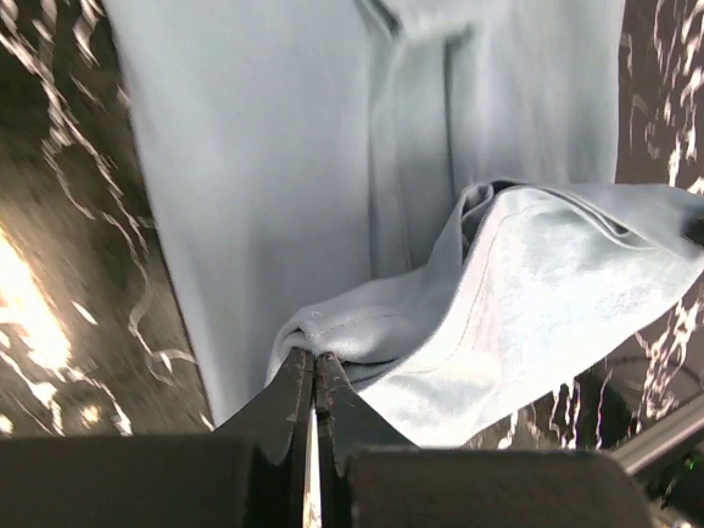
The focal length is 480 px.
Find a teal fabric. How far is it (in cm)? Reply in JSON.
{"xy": [329, 143], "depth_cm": 21.1}
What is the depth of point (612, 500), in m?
0.03
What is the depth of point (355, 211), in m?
0.23
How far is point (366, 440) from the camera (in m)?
0.08
